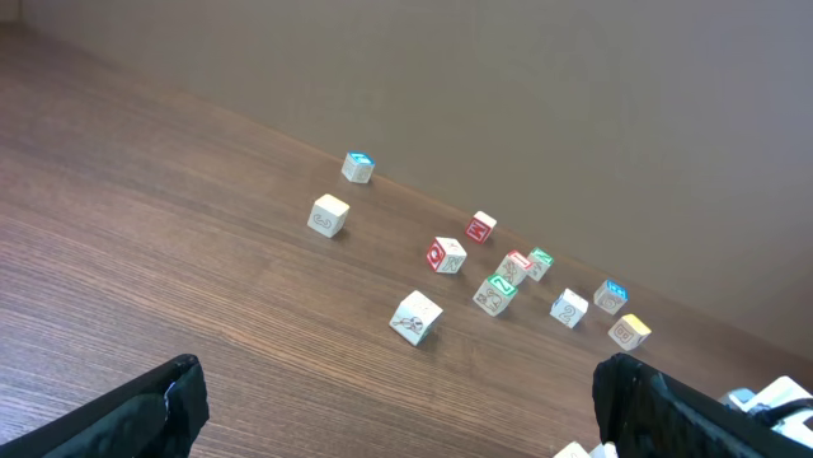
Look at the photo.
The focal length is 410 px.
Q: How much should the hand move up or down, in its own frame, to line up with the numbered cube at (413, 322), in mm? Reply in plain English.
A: The up/down move of the end effector in its own frame that lines it up with the numbered cube at (413, 322) is 150 mm down.
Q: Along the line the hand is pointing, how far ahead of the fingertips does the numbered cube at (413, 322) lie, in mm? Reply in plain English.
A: The forward distance from the fingertips along the approach axis to the numbered cube at (413, 322) is 206 mm.
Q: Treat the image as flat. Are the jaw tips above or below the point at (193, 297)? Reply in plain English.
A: In the image, the jaw tips are below the point at (193, 297).
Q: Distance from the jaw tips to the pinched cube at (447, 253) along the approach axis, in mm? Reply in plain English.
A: Ignoring sideways offset, the pinched cube at (447, 253) is ahead of the fingertips along the approach axis by 322 mm.
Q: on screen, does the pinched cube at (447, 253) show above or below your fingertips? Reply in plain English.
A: In the image, the pinched cube at (447, 253) is above the fingertips.
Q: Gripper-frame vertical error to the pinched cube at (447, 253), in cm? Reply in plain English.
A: For the arm to point straight at the pinched cube at (447, 253), its up/down shift in the gripper's frame is 14.9 cm down.
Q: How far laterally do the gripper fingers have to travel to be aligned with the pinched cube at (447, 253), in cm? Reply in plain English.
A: The side offset from the fingertips to the pinched cube at (447, 253) works out to 4.3 cm right.
